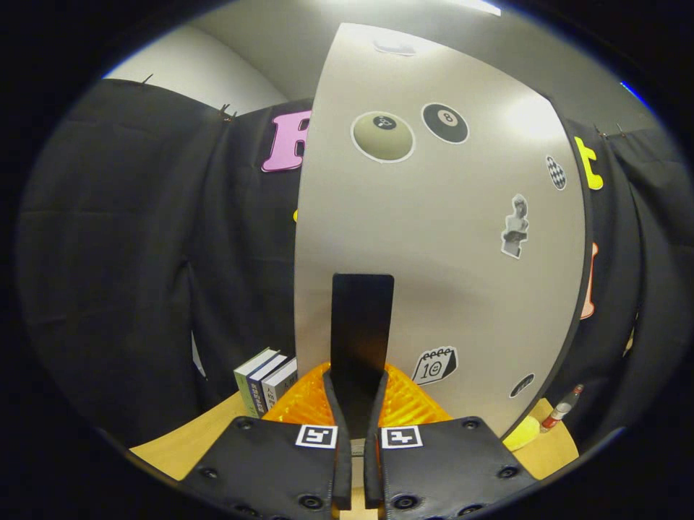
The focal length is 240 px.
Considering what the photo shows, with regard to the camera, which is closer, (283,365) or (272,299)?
(283,365)

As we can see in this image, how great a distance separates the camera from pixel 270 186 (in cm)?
66.4

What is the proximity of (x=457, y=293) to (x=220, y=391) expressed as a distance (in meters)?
0.904

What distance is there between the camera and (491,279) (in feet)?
0.493

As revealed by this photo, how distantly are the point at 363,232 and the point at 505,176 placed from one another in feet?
0.413

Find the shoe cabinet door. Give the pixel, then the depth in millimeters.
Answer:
(442, 239), 143 millimeters

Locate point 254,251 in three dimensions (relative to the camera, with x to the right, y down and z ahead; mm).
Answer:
(-277, -30, 669)

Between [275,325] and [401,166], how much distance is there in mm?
658

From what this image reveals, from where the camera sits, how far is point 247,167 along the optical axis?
0.670m

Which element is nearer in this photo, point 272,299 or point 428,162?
point 428,162

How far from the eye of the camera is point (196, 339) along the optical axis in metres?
0.664

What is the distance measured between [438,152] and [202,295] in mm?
790

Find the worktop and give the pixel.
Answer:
[196, 440]

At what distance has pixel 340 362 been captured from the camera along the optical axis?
0.398 ft

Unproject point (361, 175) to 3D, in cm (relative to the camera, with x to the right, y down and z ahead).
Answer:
(0.8, -5.7, 13.2)

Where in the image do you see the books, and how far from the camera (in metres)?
[265, 383], 0.231 metres

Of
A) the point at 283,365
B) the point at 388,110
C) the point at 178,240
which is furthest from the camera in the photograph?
the point at 178,240

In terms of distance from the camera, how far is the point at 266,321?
669mm

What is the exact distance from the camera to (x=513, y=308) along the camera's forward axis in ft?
0.507

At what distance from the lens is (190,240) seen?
68.1 centimetres
